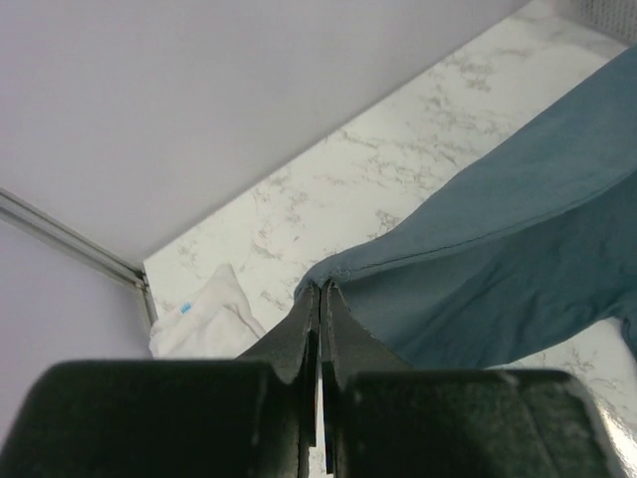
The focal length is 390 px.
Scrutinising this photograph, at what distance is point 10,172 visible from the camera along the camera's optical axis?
565 millimetres

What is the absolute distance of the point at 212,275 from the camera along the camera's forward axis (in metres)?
0.71

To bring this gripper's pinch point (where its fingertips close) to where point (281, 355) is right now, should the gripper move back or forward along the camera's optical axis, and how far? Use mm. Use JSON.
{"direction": "back", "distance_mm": 69}

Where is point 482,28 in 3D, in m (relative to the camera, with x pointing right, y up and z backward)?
(0.322, 0.432, -0.786)

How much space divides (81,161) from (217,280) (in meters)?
0.28

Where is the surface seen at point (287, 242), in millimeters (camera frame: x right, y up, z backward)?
(-66, -4, -694)

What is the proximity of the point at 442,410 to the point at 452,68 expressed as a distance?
0.86 meters

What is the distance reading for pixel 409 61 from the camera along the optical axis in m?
0.76

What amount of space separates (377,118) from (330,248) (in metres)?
0.29

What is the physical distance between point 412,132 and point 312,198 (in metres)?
0.22

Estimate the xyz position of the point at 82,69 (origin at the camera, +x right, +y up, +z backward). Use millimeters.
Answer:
(-325, 230, -517)

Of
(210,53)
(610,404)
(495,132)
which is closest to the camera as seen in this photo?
(610,404)

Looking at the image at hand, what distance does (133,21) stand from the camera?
0.51 metres

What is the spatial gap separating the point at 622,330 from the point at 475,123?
397 millimetres

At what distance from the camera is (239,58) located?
606 mm

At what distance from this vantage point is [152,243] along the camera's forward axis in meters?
0.78

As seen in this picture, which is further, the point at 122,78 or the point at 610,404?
the point at 122,78

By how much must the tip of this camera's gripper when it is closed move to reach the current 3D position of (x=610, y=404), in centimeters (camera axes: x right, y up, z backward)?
(32.4, -16.6, -28.5)

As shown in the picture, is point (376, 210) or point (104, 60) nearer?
point (104, 60)

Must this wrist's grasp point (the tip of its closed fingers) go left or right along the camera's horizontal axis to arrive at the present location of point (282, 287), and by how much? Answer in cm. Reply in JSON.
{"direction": "left", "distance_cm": 6.8}

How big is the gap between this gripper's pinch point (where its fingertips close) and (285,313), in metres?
0.49

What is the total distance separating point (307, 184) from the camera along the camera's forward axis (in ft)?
2.44

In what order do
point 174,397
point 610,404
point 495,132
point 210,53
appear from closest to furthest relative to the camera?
point 174,397
point 610,404
point 210,53
point 495,132

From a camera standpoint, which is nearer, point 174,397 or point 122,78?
point 174,397

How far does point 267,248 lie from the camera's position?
70.2cm

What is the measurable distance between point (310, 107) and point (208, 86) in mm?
194

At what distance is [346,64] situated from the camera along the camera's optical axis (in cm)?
70.1
